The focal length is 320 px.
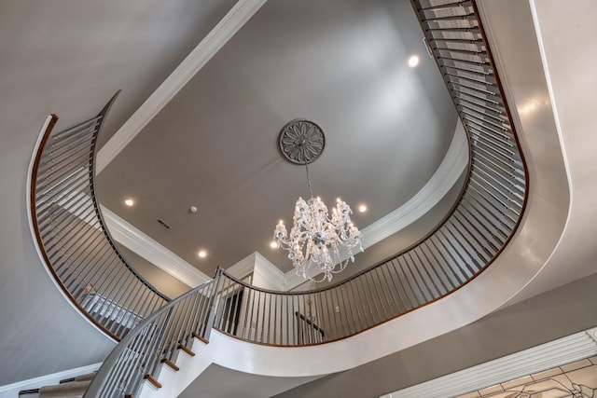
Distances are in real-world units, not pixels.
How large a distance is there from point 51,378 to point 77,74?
3.60 metres

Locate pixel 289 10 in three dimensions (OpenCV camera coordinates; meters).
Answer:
(-0.12, -2.64, 4.50)

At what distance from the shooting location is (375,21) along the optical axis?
4668mm

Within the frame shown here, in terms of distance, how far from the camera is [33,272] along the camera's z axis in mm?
3301

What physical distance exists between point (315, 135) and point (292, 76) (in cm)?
113

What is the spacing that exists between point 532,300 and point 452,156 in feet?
10.9

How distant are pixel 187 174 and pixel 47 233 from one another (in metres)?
2.89

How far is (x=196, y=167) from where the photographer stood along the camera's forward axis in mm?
6086

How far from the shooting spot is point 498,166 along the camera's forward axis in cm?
374

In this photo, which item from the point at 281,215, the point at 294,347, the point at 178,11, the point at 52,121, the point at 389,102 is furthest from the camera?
the point at 281,215

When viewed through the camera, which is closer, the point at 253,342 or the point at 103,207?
the point at 253,342

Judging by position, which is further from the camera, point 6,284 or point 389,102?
point 389,102

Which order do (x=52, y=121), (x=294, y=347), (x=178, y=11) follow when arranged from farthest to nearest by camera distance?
(x=294, y=347) → (x=178, y=11) → (x=52, y=121)

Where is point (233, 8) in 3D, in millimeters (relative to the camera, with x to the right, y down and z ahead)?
(-885, -2596, 4387)

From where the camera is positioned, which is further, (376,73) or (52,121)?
(376,73)

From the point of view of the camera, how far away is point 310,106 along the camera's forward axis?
5.57 meters

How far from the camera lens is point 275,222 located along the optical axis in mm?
7023

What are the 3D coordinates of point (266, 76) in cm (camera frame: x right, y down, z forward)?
(-52, -196, 516)

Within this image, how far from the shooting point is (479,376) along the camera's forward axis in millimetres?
3330

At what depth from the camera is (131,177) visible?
20.0ft

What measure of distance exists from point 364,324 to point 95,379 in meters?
4.76

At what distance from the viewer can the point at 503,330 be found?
3408mm

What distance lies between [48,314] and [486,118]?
516 cm
